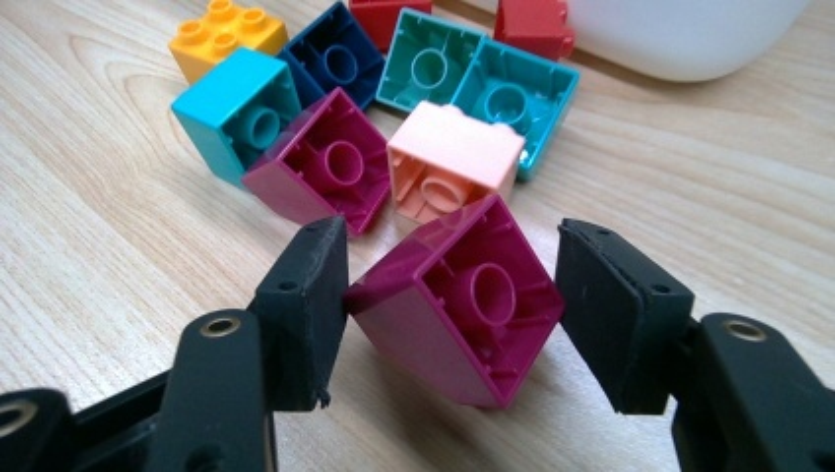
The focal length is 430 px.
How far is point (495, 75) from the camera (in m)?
0.138
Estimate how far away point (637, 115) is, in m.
0.159
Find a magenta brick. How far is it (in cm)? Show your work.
Location: (318, 177)
Edges: (287, 217), (374, 129)
Apparent size = sqrt((374 - 287)^2 + (217 - 129)^2) = 124 px
True size ≈ 3.8 cm
Distance = focal length * true size / apparent size = 430 * 3.8 / 124 = 13.2 cm
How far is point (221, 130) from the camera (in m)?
0.120
